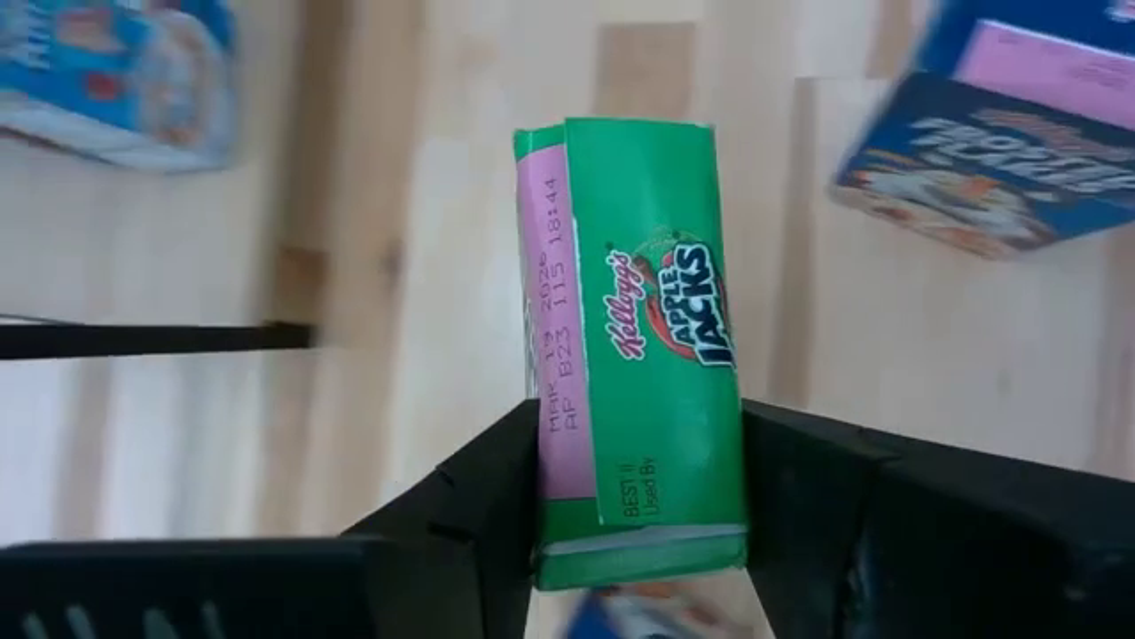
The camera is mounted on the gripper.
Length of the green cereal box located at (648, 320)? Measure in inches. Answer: 2.8 inches
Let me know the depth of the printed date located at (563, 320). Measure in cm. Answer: 8.8 centimetres
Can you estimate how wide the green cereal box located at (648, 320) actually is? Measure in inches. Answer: 1.2 inches
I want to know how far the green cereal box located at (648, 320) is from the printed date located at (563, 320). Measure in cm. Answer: 1.3 centimetres
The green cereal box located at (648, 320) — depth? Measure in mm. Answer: 87 millimetres
